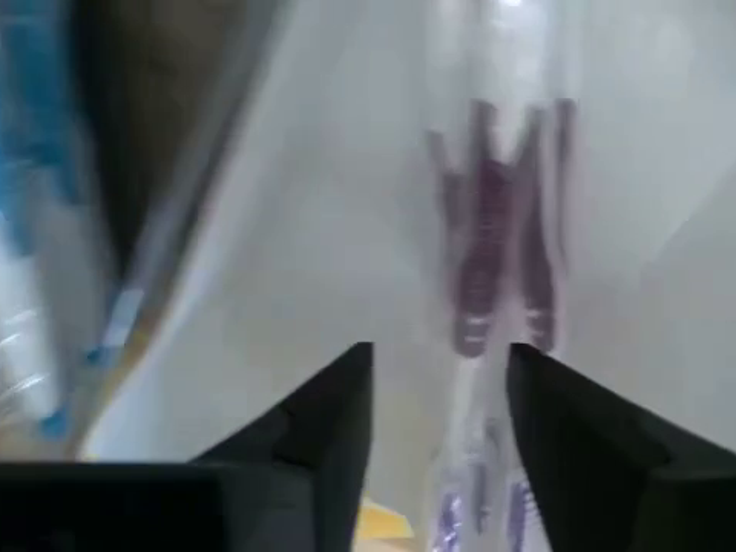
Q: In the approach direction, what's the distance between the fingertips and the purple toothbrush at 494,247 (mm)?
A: 15 mm
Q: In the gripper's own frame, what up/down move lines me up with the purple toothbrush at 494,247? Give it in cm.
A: up 2.2 cm
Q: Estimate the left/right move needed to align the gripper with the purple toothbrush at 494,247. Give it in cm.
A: right 1.2 cm
